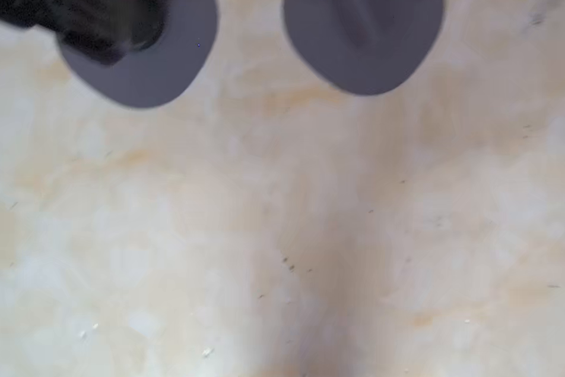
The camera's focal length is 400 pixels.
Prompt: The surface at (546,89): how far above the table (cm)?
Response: 0.0

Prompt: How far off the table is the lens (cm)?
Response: 21.9

